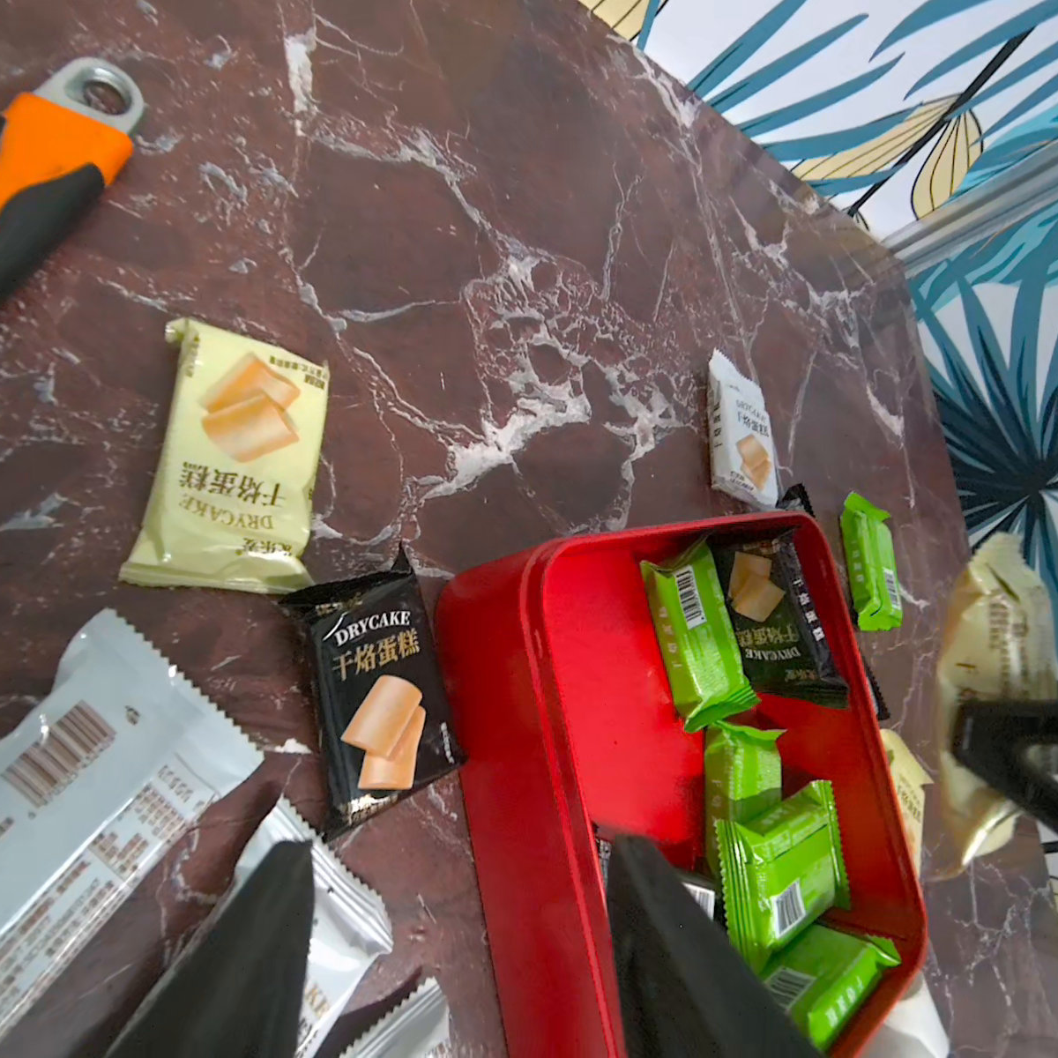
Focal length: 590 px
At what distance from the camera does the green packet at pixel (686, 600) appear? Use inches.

11 inches

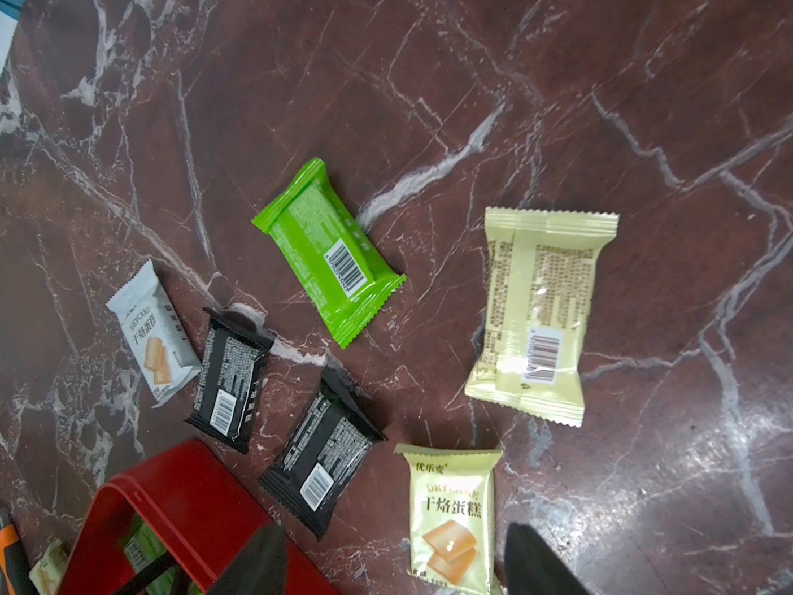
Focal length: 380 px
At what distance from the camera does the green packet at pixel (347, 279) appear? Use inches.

8 inches

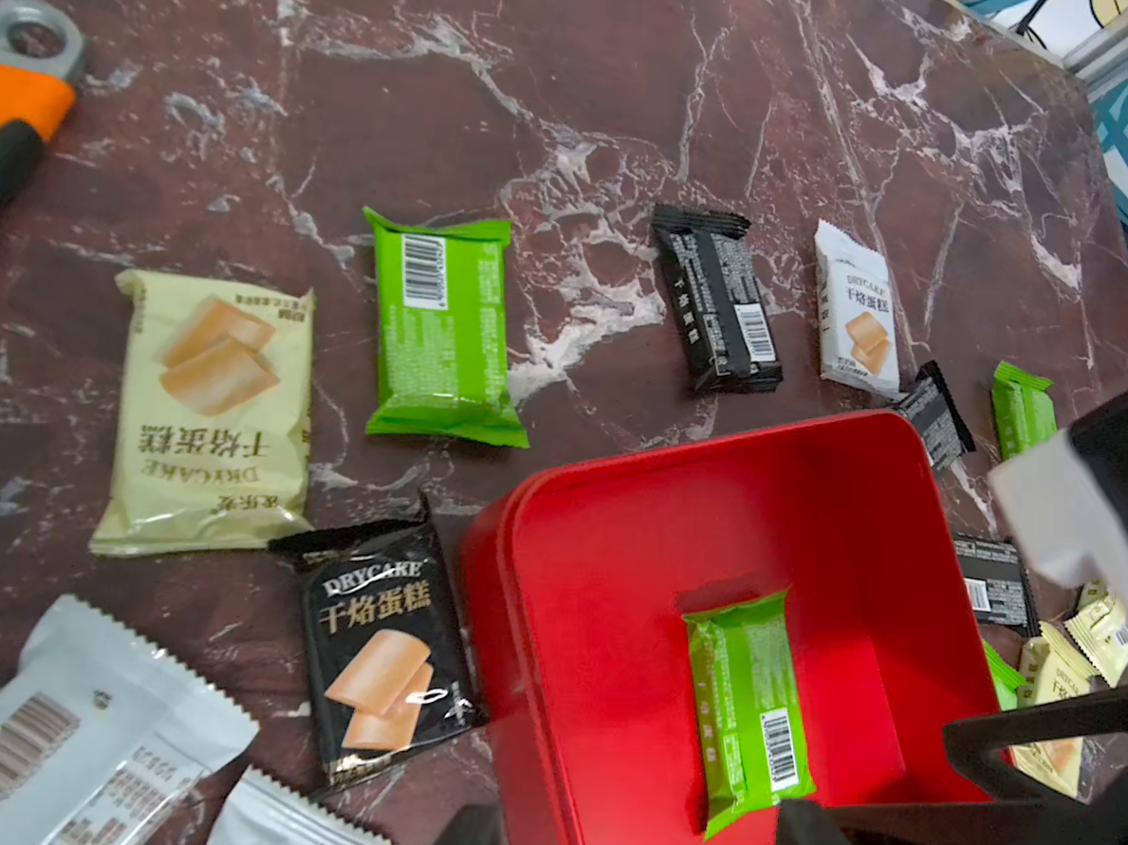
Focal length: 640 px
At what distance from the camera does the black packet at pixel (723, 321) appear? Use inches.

11 inches

